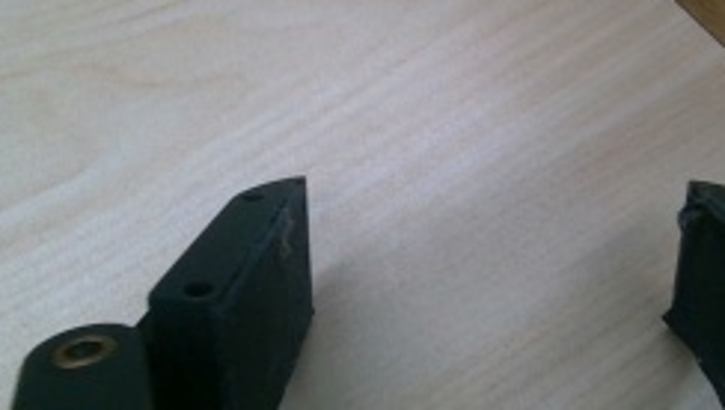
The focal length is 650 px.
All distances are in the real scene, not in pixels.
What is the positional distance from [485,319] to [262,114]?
57 millimetres

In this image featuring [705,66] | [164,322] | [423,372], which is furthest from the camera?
[705,66]

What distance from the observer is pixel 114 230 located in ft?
0.385

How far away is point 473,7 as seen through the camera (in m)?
0.135

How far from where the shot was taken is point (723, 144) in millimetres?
115

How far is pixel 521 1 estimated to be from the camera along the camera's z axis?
0.135m

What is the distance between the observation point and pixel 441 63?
12.8cm

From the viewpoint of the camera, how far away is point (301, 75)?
13.0 cm

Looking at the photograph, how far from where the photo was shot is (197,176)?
4.75 inches

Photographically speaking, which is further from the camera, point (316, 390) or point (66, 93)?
point (66, 93)

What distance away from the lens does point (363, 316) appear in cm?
10.7

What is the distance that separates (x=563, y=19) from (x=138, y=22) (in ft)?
0.291

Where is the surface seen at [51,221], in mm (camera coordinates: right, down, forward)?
(-53, 3, 119)

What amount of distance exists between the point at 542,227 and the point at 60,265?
0.082 metres

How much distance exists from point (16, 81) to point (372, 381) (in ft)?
0.302

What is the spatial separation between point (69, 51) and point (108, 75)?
0.011 m

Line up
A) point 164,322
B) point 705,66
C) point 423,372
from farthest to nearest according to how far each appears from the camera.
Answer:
point 705,66 → point 423,372 → point 164,322

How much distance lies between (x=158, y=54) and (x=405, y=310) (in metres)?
0.073

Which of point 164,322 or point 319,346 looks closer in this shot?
point 164,322

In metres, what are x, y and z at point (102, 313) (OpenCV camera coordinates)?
(-0.042, 0.018, 0.111)

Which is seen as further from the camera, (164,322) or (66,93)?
(66,93)

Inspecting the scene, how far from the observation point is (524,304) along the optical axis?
105mm

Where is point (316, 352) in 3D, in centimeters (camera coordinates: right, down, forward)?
(-0.7, 2.3, 10.5)
